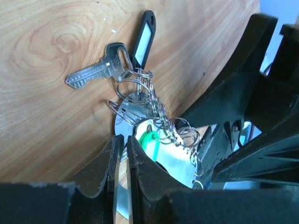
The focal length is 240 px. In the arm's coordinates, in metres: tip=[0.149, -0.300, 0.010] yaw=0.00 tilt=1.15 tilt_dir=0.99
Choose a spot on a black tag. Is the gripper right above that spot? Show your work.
Black tag: pixel (143, 32)
Going straight down, the gripper lands at: (114, 139)
Offset right in the picture ≈ 0.023 m
Offset up in the picture ≈ 0.074 m
Picture right, in the arm's axes = (cos(yaw), sin(yaw)) = (cos(0.00), sin(0.00)) = (1.000, 0.000)
Picture up, in the arm's axes = (-sin(yaw), cos(yaw)) = (0.000, 1.000)
Move = offset right × picture right + offset up × picture up = 0.023 × (1.000, 0.000) + 0.074 × (0.000, 1.000) = (0.023, 0.074) m
Target = tip + move = (0.149, -0.300) + (0.023, 0.074) = (0.172, -0.226) m
Distance to move = √(0.023² + 0.074²) = 0.077 m
Lined up (within 0.02 m)? 0.077 ≥ 0.02, so no
